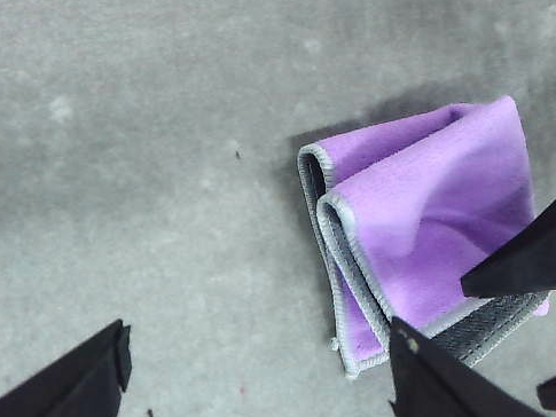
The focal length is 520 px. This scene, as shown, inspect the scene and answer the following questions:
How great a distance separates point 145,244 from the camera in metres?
0.23

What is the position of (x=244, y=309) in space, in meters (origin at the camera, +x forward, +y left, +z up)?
(0.253, 0.016, -0.049)

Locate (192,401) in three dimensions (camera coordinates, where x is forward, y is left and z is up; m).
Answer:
(0.241, 0.040, -0.090)

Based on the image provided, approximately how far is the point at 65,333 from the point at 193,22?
15.3cm

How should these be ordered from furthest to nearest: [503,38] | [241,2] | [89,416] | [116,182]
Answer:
1. [503,38]
2. [241,2]
3. [116,182]
4. [89,416]

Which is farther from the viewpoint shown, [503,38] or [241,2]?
[503,38]

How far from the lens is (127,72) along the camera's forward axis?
23.4 cm

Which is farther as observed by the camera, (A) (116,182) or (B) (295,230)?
(B) (295,230)

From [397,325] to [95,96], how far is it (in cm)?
16.8

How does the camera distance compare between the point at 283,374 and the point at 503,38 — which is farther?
the point at 503,38

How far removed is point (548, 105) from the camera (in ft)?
1.10

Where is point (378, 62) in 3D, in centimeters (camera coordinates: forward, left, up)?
(28.7, -5.5, 8.0)

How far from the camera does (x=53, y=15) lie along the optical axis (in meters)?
0.22

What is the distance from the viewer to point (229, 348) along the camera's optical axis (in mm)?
249

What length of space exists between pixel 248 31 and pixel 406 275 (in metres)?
0.15

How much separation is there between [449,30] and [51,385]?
289mm

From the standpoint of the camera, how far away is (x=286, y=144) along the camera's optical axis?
26.4 centimetres

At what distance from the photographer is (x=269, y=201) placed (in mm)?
260

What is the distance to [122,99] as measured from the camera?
9.15 inches

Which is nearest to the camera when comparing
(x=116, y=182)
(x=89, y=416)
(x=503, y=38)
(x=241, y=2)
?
(x=89, y=416)

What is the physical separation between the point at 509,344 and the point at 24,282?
0.27 metres

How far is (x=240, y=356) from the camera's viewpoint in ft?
0.82

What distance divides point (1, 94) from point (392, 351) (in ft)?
0.61
